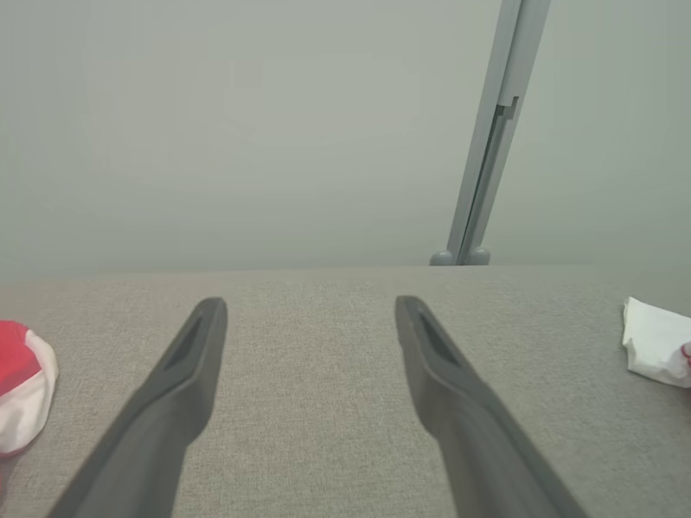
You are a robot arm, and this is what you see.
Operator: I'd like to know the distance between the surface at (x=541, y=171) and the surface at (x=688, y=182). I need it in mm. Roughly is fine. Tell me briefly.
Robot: Around 297 mm.
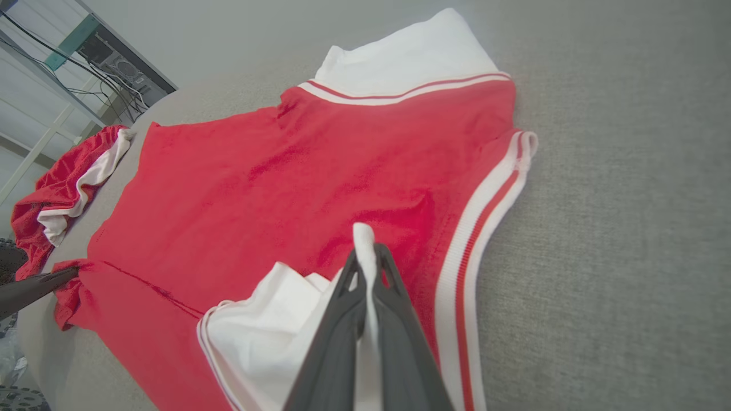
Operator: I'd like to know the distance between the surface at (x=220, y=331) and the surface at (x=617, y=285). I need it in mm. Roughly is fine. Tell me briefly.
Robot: Around 175 mm.
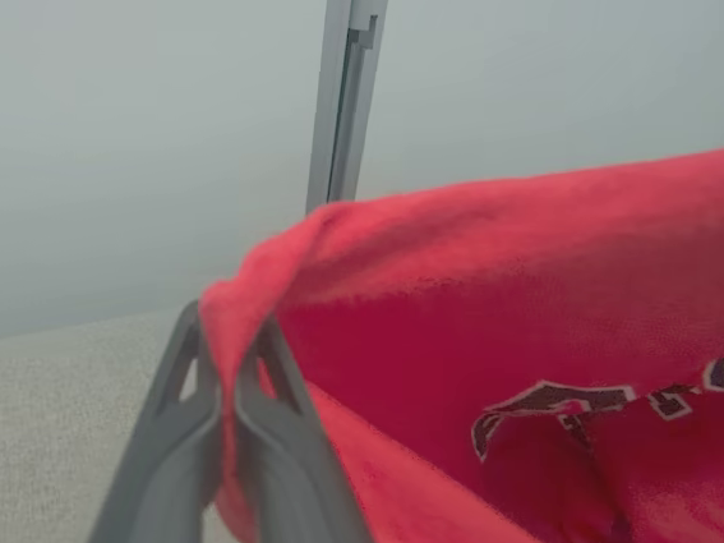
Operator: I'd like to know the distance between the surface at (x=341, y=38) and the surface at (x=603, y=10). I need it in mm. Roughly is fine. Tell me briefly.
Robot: Around 352 mm.
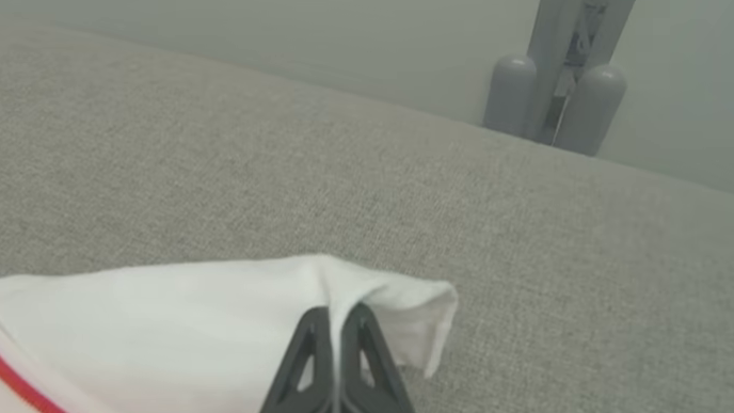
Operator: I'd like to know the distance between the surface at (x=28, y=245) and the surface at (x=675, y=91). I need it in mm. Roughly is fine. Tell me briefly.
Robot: Around 503 mm.
